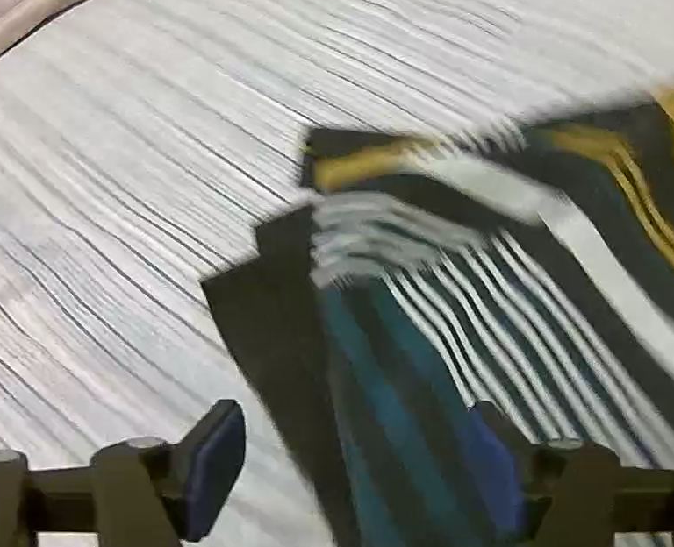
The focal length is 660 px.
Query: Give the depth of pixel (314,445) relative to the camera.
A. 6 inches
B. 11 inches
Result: B
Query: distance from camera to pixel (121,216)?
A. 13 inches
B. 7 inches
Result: A
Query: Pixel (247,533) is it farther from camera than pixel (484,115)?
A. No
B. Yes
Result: A
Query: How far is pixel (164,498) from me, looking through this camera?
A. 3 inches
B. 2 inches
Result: A
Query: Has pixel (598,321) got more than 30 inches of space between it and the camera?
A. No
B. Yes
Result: A
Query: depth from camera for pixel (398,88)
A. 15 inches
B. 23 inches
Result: A
